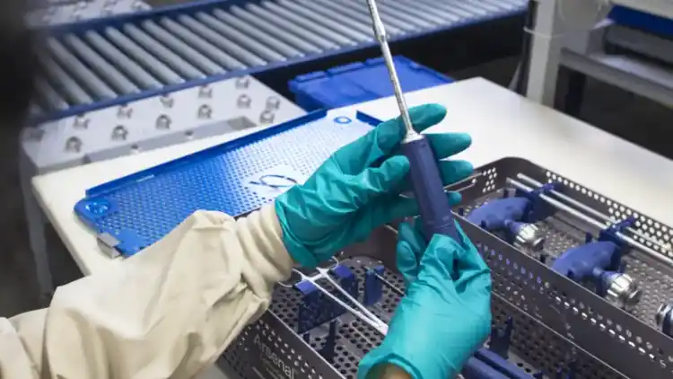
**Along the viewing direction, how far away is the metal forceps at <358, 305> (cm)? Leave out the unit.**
121

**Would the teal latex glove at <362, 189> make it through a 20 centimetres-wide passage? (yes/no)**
yes

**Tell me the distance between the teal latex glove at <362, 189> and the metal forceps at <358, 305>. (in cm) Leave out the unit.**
16

